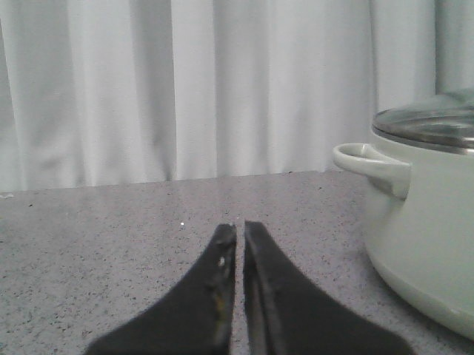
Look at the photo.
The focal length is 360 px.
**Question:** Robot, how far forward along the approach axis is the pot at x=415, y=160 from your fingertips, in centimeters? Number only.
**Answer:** 13.1

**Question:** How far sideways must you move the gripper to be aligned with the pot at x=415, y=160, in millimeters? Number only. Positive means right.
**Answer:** 121

